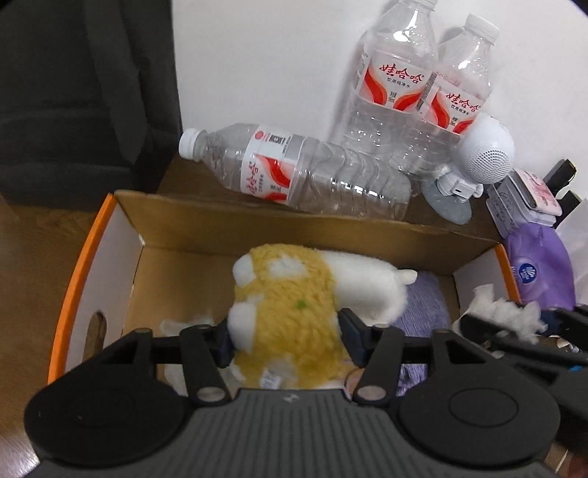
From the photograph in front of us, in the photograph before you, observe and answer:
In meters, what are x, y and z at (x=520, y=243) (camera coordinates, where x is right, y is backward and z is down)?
(0.287, -0.259, -0.004)

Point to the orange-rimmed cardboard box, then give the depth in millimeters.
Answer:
(74, 286), 124 millimeters

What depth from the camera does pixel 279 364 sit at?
10.6 centimetres

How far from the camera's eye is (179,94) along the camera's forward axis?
0.252 meters

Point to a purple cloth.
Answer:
(422, 305)

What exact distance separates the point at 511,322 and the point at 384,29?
234 mm

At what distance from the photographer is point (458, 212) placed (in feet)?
1.000

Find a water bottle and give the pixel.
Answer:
(294, 172)

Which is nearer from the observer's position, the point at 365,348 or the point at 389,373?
the point at 389,373

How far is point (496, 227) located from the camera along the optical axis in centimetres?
31.8

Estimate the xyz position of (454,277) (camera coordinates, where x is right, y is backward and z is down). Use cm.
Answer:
(16.7, -25.0, 3.1)

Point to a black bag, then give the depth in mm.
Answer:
[85, 92], 125 mm

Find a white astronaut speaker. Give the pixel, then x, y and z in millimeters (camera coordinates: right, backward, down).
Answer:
[481, 154], at (196, -226, -97)

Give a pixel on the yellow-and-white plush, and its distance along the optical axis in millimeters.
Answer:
(290, 309), 115 millimeters

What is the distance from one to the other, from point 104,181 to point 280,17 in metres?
0.218

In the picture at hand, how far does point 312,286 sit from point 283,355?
0.116 ft

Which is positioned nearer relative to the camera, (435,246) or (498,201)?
(435,246)

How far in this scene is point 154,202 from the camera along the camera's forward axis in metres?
0.170

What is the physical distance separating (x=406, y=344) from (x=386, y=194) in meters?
0.161

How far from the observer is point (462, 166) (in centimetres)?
25.5

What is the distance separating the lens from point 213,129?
0.979ft

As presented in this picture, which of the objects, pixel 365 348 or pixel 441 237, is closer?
pixel 365 348

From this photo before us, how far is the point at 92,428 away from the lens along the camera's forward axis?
37 mm
